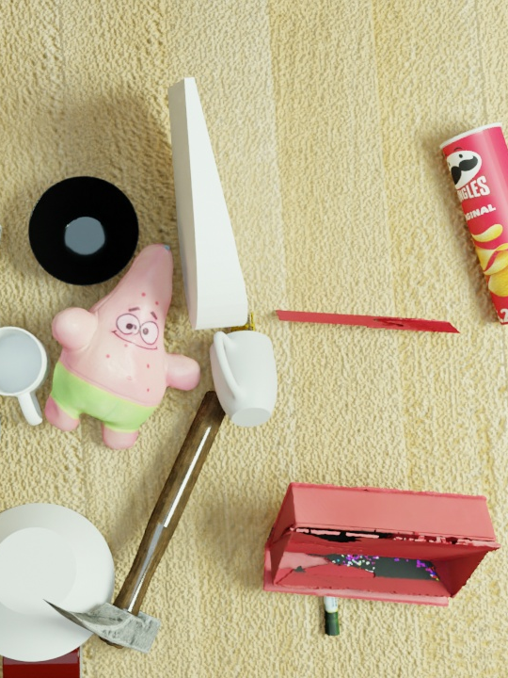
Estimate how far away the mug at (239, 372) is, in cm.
94.2
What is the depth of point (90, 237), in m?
0.96
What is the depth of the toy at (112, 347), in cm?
95.7
